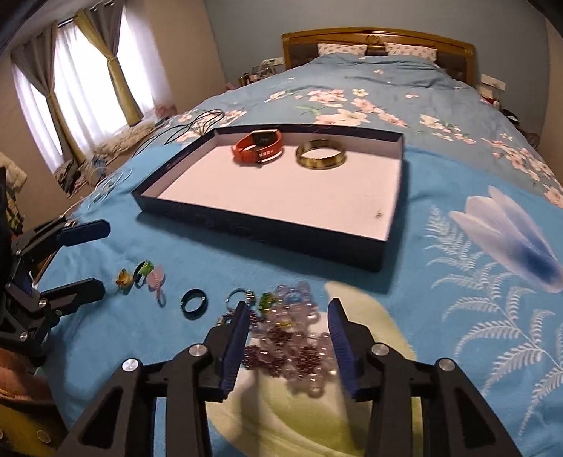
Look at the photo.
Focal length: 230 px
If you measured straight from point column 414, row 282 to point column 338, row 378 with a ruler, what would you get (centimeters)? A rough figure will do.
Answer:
Around 8 centimeters, point to point.
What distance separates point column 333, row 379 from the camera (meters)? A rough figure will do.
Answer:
0.10 meters.
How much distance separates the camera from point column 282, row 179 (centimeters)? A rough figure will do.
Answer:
25 centimeters.
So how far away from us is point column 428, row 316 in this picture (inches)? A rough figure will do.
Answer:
5 inches from the camera.
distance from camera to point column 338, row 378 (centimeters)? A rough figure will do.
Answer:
Around 10 centimeters.
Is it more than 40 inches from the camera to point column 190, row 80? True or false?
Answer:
True.
